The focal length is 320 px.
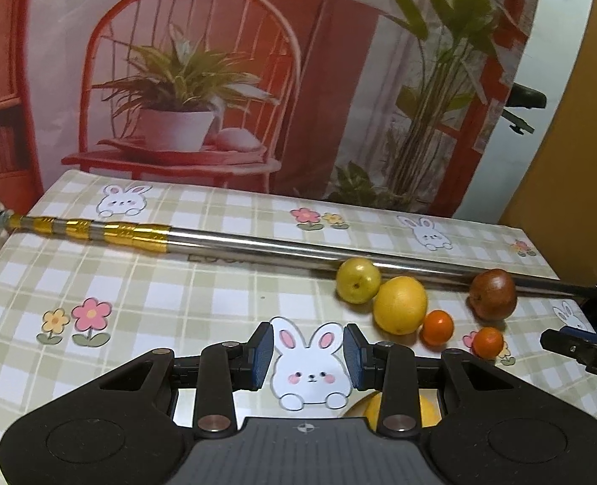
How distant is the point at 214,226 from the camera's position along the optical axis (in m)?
0.379

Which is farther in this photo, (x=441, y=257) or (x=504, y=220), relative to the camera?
(x=504, y=220)

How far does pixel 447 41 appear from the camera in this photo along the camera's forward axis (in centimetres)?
49.1

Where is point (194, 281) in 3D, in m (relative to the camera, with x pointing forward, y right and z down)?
(0.306, -0.105, 0.038)

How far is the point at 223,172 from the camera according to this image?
616mm

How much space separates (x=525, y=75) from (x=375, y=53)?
79.2 centimetres

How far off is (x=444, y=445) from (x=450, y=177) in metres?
0.773

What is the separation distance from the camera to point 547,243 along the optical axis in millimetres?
549

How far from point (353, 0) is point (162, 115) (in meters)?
0.401

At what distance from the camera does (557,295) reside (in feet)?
1.386

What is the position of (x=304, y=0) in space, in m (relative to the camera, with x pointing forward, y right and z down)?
(0.419, 0.007, -0.412)

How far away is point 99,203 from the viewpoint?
0.365 metres

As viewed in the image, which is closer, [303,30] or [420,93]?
[303,30]

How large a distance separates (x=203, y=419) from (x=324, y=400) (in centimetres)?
20.1

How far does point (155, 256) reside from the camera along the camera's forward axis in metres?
0.317

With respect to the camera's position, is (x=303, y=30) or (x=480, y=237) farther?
(x=480, y=237)

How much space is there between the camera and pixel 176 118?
0.522 m

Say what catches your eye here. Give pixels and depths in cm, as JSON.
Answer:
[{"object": "checked tablecloth", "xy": [144, 291], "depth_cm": 27.9}]
